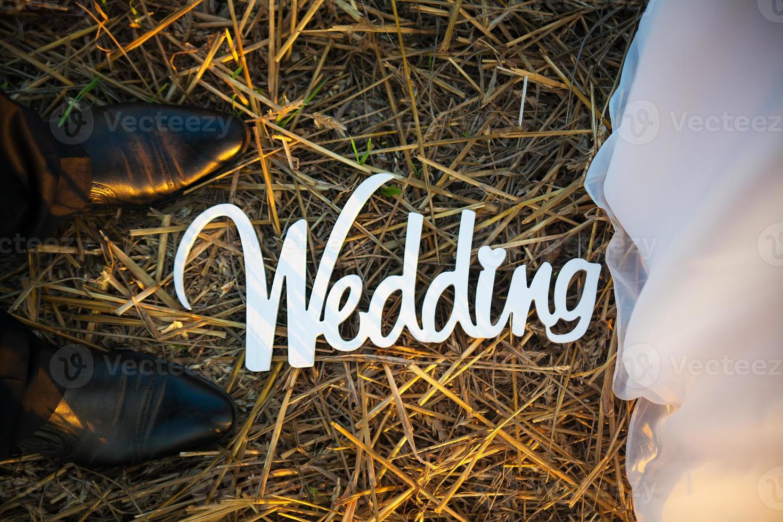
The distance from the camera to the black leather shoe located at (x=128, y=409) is 58.3 cm.
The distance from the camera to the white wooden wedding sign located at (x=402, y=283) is 59.0 cm.
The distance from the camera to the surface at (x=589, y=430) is 62.9 cm.
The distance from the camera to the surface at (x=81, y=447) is 57.1 cm.
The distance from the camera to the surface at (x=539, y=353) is 61.1 cm.
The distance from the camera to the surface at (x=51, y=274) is 60.4 cm.
